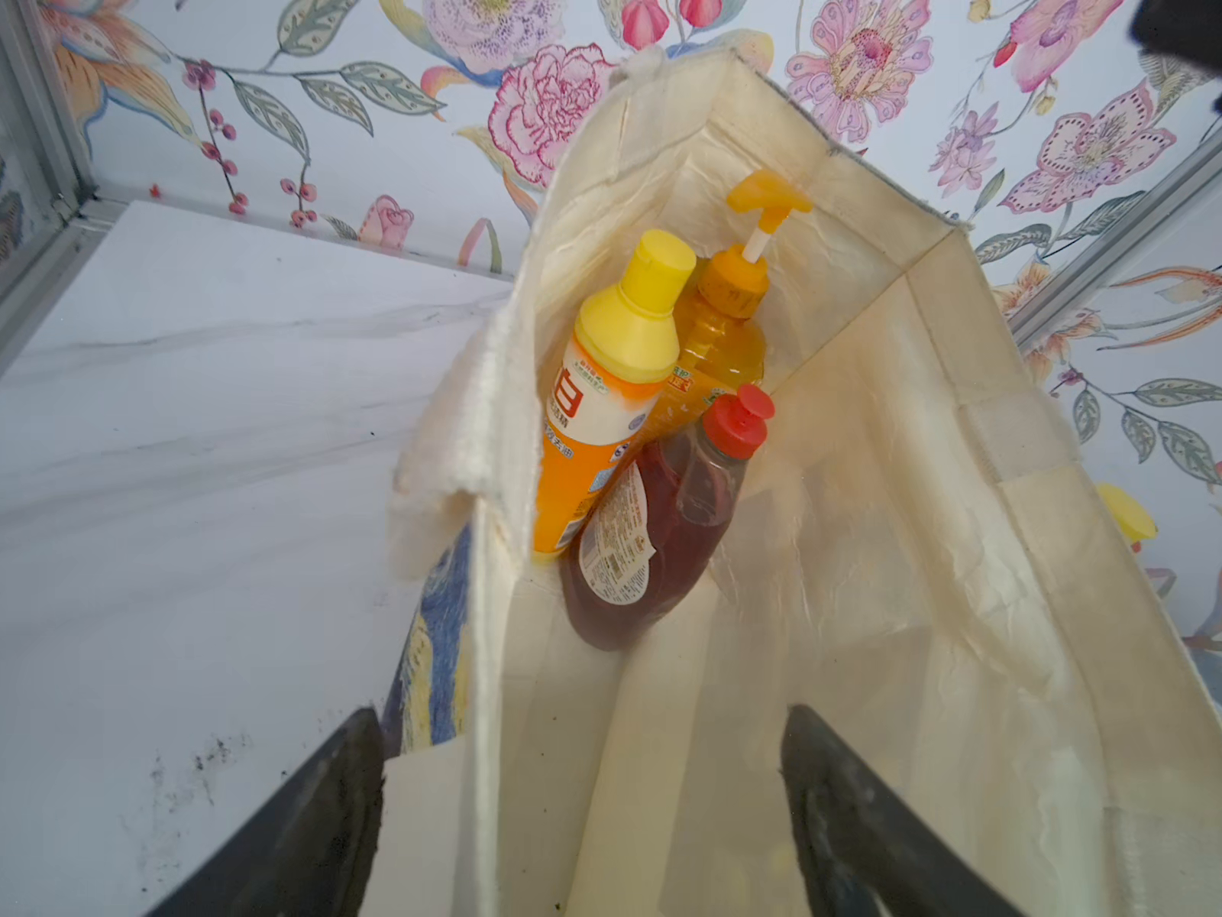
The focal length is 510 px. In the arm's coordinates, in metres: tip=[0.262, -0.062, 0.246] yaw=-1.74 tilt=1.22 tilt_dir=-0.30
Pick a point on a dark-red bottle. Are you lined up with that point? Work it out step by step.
Dark-red bottle: pixel (653, 540)
Going straight down, the gripper lands at: (430, 865)
Error right in the image ≈ 0.077 m
Error up in the image ≈ 0.121 m
Image right, in the arm's axes = (cos(yaw), sin(yaw)) = (cos(-1.74), sin(-1.74)) = (-0.168, -0.986)
Image up, in the arm's axes = (-sin(yaw), cos(yaw)) = (0.986, -0.168)
Move = error right · image right + error up · image up = 0.077 · (-0.168, -0.986) + 0.121 · (0.986, -0.168) = (0.106, -0.096) m
Goal = tip + move = (0.262, -0.062) + (0.106, -0.096) = (0.368, -0.158) m
Distance to move = √(0.106² + (-0.096)²) = 0.143 m
Lined up (within 0.02 m)? 0.143 ≥ 0.02, so no
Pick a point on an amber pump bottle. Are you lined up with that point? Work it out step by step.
Amber pump bottle: pixel (720, 350)
Going straight down, the gripper lands at: (430, 865)
Error right in the image ≈ 0.094 m
Error up in the image ≈ 0.200 m
Image right, in the arm's axes = (cos(yaw), sin(yaw)) = (cos(-1.74), sin(-1.74)) = (-0.168, -0.986)
Image up, in the arm's axes = (-sin(yaw), cos(yaw)) = (0.986, -0.168)
Move = error right · image right + error up · image up = 0.094 · (-0.168, -0.986) + 0.200 · (0.986, -0.168) = (0.181, -0.126) m
Goal = tip + move = (0.262, -0.062) + (0.181, -0.126) = (0.443, -0.188) m
Distance to move = √(0.181² + (-0.126)²) = 0.221 m
Lined up (within 0.02 m)? 0.221 ≥ 0.02, so no
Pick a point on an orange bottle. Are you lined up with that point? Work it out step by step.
Orange bottle: pixel (614, 381)
Going straight down, the gripper lands at: (430, 865)
Error right in the image ≈ 0.032 m
Error up in the image ≈ 0.159 m
Image right, in the arm's axes = (cos(yaw), sin(yaw)) = (cos(-1.74), sin(-1.74)) = (-0.168, -0.986)
Image up, in the arm's axes = (-sin(yaw), cos(yaw)) = (0.986, -0.168)
Move = error right · image right + error up · image up = 0.032 · (-0.168, -0.986) + 0.159 · (0.986, -0.168) = (0.151, -0.058) m
Goal = tip + move = (0.262, -0.062) + (0.151, -0.058) = (0.413, -0.120) m
Distance to move = √(0.151² + (-0.058)²) = 0.162 m
Lined up (within 0.02 m)? 0.162 ≥ 0.02, so no
